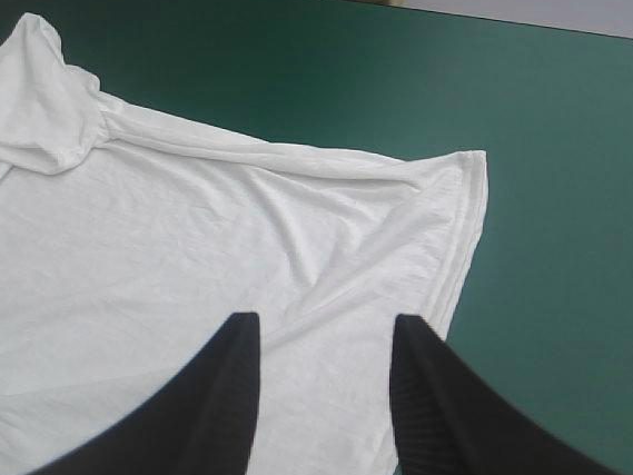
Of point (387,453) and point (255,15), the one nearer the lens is point (387,453).
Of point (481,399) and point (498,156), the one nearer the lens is point (481,399).
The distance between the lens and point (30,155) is 0.56 m.
